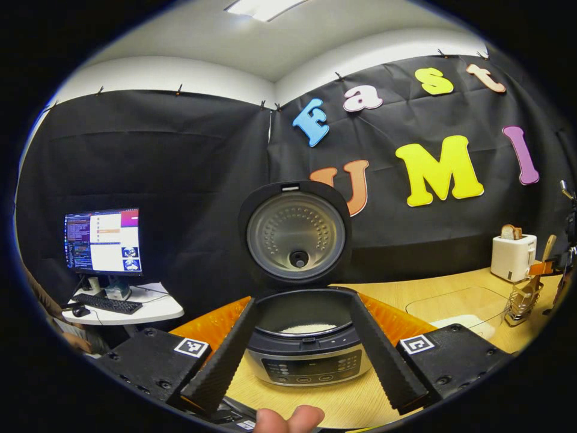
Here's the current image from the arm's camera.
Query: When you look at this picture and think about how far things are from the camera, which would you say is nearer, the point at (292, 265) or the point at (433, 249)? Use a full sentence.
Result: Of the point at (292, 265) and the point at (433, 249), the lower depth value goes to the point at (292, 265).
Query: Quick one: the point at (188, 333) or the point at (247, 193), which is farther out from the camera? Use a full sentence.
Result: Seen from the camera, of the point at (247, 193) and the point at (188, 333) the further one is the point at (247, 193).
Query: Depth check: which is nearer the camera, the point at (425, 247) or the point at (273, 90)? Use a full sentence.
Result: Measured from the camera, the closer of the point at (425, 247) and the point at (273, 90) is the point at (425, 247).
